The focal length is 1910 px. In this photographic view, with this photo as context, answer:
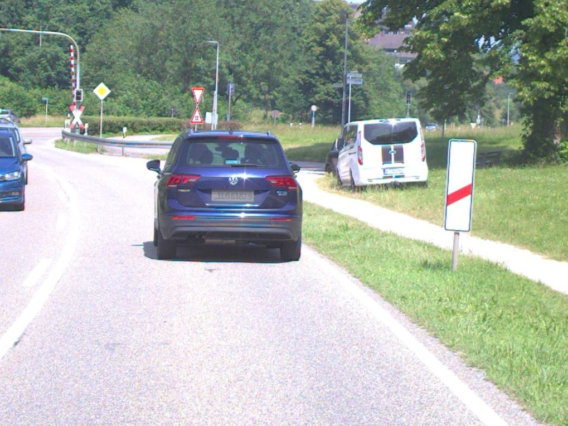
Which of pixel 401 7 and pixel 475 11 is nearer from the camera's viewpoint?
pixel 475 11

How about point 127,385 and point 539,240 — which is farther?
point 539,240

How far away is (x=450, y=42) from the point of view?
61639 mm

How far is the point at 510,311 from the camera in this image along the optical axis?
16.9m

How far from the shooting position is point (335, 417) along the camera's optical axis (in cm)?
1061

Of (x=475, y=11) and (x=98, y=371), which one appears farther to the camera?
(x=475, y=11)

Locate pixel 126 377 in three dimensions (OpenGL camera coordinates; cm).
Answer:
(-101, -106, -1234)

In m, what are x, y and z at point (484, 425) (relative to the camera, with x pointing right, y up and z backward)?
(1.10, -1.15, -10.47)

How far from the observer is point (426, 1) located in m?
62.6

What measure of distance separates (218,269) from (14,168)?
52.7 feet

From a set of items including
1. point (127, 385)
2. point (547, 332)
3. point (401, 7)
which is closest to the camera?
point (127, 385)

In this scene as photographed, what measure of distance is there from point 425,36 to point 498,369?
50665mm

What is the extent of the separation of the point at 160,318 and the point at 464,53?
45.9 metres

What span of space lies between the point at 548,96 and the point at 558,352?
4483 centimetres

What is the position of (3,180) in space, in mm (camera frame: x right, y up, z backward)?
(-5548, 640, -37615)

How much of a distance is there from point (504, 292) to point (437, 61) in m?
42.6

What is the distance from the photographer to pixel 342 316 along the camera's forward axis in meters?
17.1

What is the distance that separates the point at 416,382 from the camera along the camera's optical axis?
1233 cm

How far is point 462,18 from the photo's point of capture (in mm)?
61549

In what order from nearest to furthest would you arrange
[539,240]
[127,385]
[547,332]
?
1. [127,385]
2. [547,332]
3. [539,240]

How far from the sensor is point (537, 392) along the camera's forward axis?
11721mm

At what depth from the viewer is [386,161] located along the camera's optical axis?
4936 cm

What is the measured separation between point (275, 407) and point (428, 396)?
1074 mm
